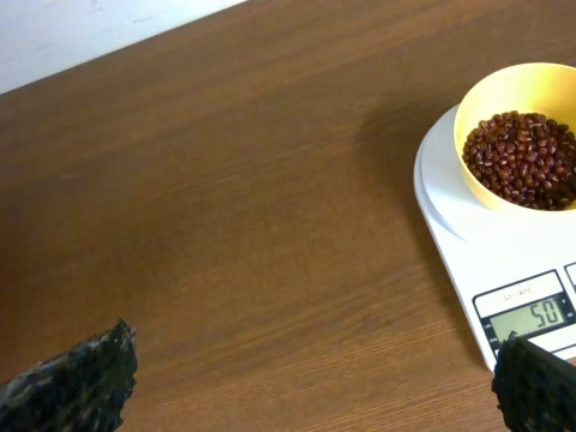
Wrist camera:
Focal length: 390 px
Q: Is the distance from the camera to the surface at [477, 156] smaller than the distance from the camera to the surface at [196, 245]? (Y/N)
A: Y
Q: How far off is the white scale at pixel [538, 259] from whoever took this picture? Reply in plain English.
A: Its depth is about 11.1 in.
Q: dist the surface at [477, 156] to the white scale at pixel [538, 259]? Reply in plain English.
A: Approximately 3.6 in.
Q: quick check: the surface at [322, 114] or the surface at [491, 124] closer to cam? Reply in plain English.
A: The surface at [491, 124] is in front.
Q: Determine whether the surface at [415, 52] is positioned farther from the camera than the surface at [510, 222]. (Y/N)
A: Y
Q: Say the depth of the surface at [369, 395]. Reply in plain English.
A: Depth: 11.9 in.
